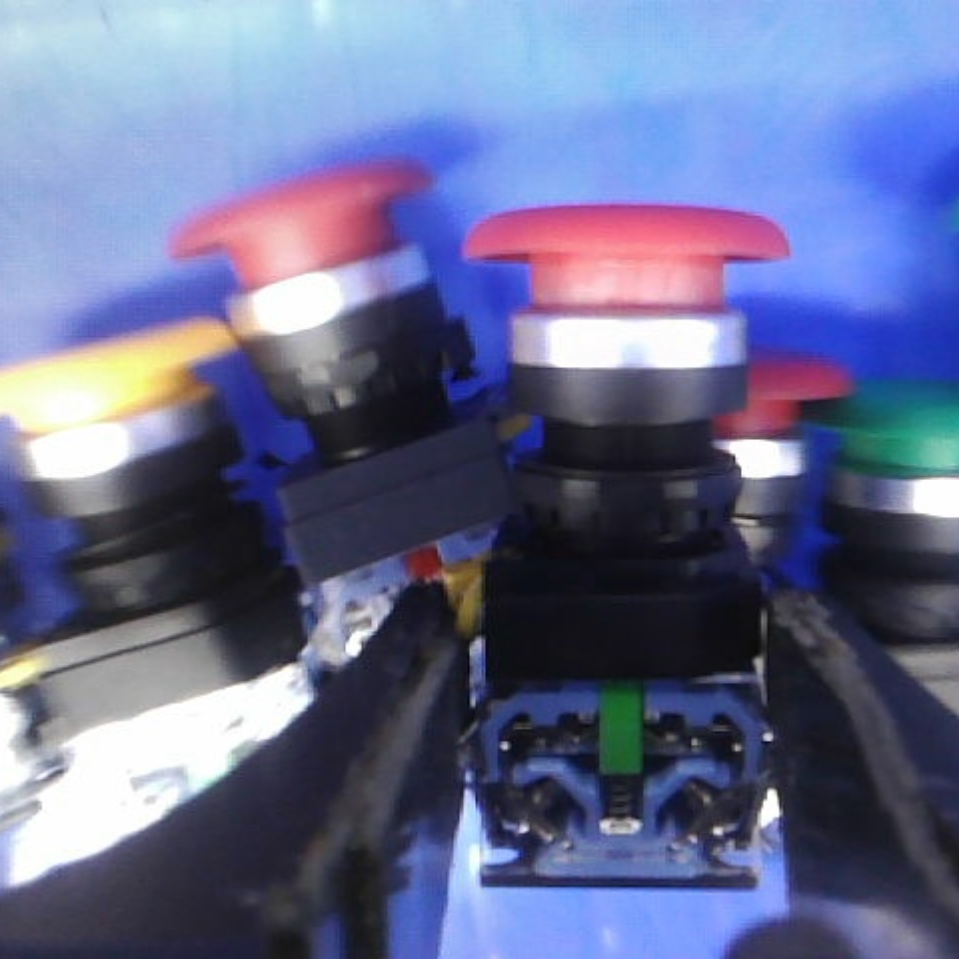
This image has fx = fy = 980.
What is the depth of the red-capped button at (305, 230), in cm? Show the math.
Real size ≈ 1.2 cm
Edge pixels: (292, 180), (316, 270)
Size in pixels = √((316 − 292)² + (270 − 180)²) = 93 px
Distance from the camera = focal length × real size / size in pixels = 980 × 1.2 / 93 = 12.6 cm
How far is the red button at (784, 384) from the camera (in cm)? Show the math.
Real size ≈ 1.2 cm
Edge pixels: (784, 354), (784, 432)
Size in pixels = 432 − 354 = 78 px
Distance from the camera = focal length × real size / size in pixels = 980 × 1.2 / 78 = 15.1 cm
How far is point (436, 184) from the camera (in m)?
0.160
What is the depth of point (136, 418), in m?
0.130
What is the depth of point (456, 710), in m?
0.111
